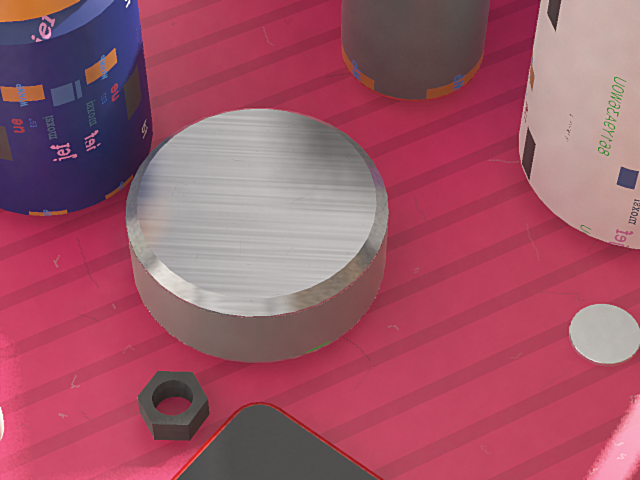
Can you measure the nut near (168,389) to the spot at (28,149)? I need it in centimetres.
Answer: 9.0
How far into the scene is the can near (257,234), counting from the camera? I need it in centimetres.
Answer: 51.2
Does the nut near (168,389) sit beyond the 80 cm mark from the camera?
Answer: no
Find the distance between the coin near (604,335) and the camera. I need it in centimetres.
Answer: 53.0
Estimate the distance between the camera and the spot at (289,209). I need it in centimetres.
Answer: 51.8
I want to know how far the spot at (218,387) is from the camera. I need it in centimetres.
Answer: 52.0
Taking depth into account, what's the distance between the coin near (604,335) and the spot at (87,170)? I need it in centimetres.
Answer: 17.9
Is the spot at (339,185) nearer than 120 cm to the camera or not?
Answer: yes
